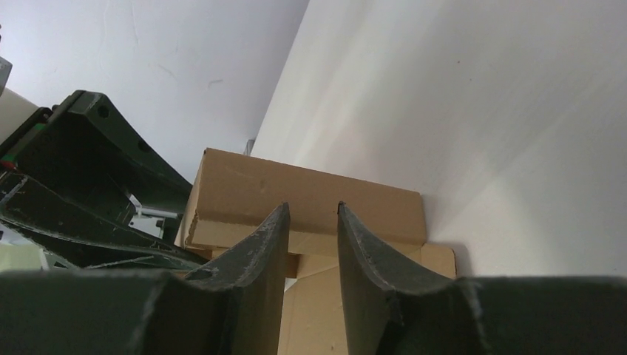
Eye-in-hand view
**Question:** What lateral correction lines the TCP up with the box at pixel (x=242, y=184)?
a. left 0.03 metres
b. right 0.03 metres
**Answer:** a

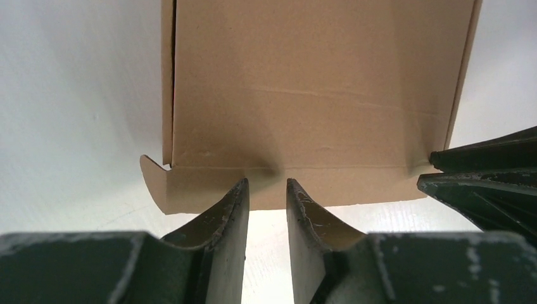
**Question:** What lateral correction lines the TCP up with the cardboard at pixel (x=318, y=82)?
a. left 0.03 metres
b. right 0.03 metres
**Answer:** b

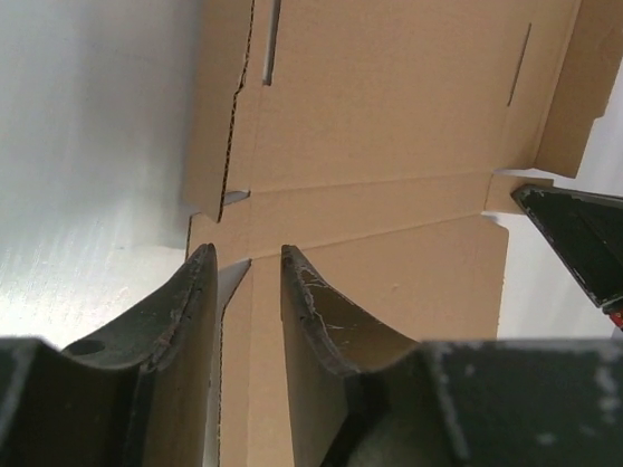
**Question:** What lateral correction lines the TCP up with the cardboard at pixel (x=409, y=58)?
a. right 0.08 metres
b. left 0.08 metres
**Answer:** a

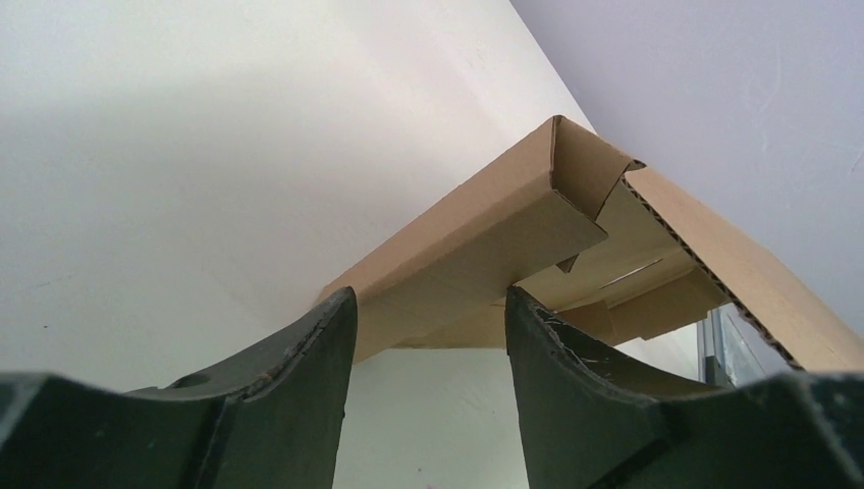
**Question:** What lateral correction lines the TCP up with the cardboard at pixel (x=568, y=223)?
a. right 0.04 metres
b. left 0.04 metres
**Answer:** a

